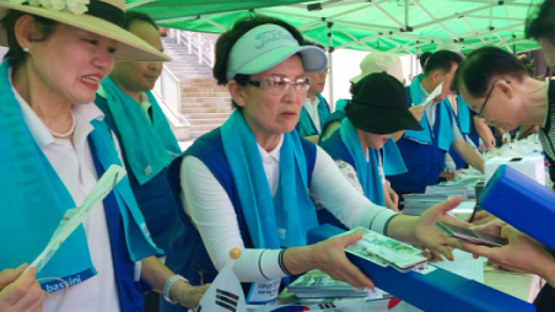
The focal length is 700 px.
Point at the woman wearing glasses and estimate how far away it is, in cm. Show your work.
Pixel: (271, 178)
Edge pixels: (240, 21), (274, 299)
Apparent span = sqrt((274 - 240)^2 + (299 - 21)^2) = 280 px
Real span ≈ 65.3 cm
Depth = focal length * real span / apparent span = 700 * 65.3 / 280 = 163.2 cm
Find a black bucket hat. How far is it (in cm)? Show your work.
Pixel: (381, 106)
Edge pixels: (355, 91), (421, 128)
Apparent span = sqrt((421 - 355)^2 + (128 - 91)^2) = 76 px
Real span ≈ 25.3 cm
Depth = focal length * real span / apparent span = 700 * 25.3 / 76 = 233.0 cm
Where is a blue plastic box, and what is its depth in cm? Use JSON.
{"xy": [454, 301], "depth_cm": 125.0}
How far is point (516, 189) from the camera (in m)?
1.111
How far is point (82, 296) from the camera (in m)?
1.362
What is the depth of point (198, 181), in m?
1.560
